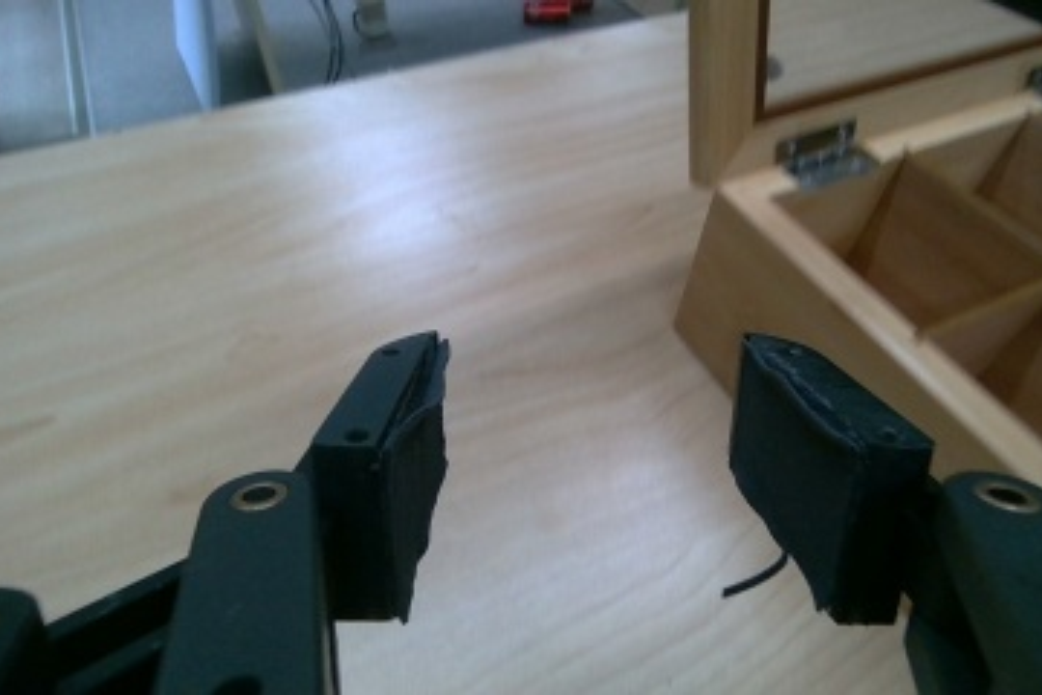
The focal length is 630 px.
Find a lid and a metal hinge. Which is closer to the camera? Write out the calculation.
Lid: at (806, 65), depth ≈ 42.7 cm
Metal hinge: at (823, 157), depth ≈ 22.5 cm
Comparison: 22.5 < 42.7
Closer: metal hinge
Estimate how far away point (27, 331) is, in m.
0.26
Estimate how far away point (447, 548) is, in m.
0.21
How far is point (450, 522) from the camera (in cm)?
21.1
